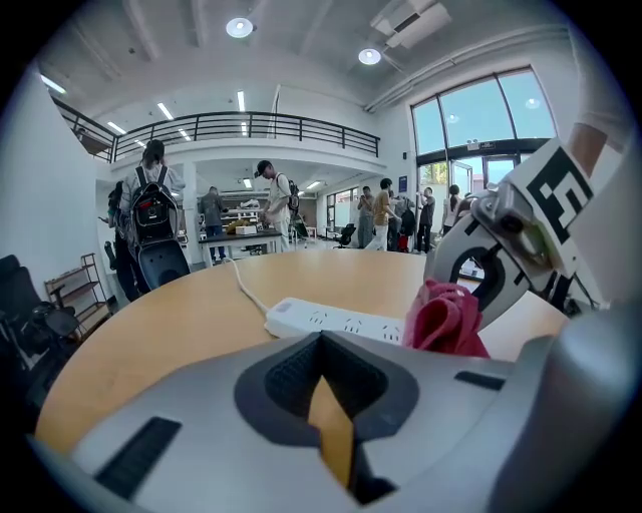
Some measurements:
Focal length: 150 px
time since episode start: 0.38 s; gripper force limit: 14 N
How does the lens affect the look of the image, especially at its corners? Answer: It is a wide fisheye view that bends straight lines, and the corners are black.
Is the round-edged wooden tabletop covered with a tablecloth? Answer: No, the tabletop is bare.
What's the distance to the surface at (x=346, y=155) from the camera position? Answer: 3.62 meters.
distance from camera to the surface at (x=202, y=233)? Answer: 2.96 meters.
For this image, determine the depth of the strip at pixel (x=336, y=323). Answer: 0.16 meters.
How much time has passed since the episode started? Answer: 0.38 s have passed since the episode started.
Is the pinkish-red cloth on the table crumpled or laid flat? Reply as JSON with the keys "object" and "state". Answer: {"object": "cloth", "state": "crumpled"}
